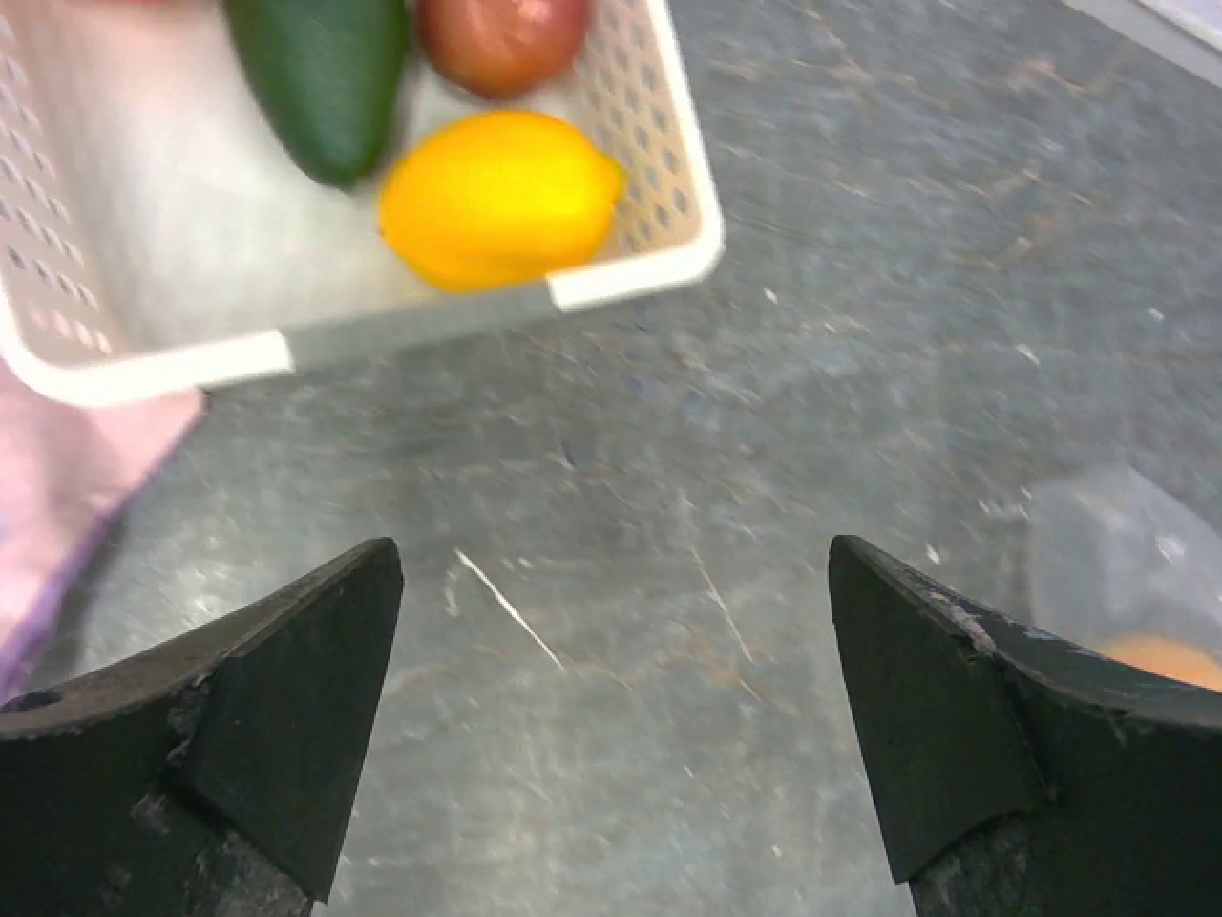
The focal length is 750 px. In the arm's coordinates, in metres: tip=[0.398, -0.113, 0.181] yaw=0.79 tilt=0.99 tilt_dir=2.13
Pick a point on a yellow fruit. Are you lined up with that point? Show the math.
Yellow fruit: at (506, 195)
Spot straight below the gripper: (481, 532)
Offset right in the picture: about -0.003 m
Offset up in the picture: about 0.112 m
Picture right, in the arm's axes = (cos(yaw), sin(yaw)) = (cos(0.79), sin(0.79)) = (0.704, 0.710)
Picture up, in the arm's axes = (-sin(yaw), cos(yaw)) = (-0.710, 0.704)
Move = offset right * picture right + offset up * picture up = -0.003 * (0.704, 0.710) + 0.112 * (-0.710, 0.704) = (-0.082, 0.077) m
New position = tip + move = (0.398, -0.113) + (-0.082, 0.077) = (0.316, -0.036) m
Distance to move = sqrt((-0.082)^2 + 0.077^2) = 0.112 m
Lined up (within 0.02 m)? 0.112 >= 0.02, so no
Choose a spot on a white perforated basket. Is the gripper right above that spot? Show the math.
White perforated basket: at (176, 258)
Spot straight below the gripper: (481, 532)
Offset right in the picture: about -0.113 m
Offset up in the picture: about 0.101 m
Picture right, in the arm's axes = (cos(yaw), sin(yaw)) = (cos(0.79), sin(0.79)) = (0.704, 0.710)
Picture up, in the arm's axes = (-sin(yaw), cos(yaw)) = (-0.710, 0.704)
Move = offset right * picture right + offset up * picture up = -0.113 * (0.704, 0.710) + 0.101 * (-0.710, 0.704) = (-0.151, -0.009) m
New position = tip + move = (0.398, -0.113) + (-0.151, -0.009) = (0.247, -0.122) m
Distance to move = sqrt((-0.151)^2 + (-0.009)^2) = 0.151 m
Lined up (within 0.02 m)? 0.151 >= 0.02, so no
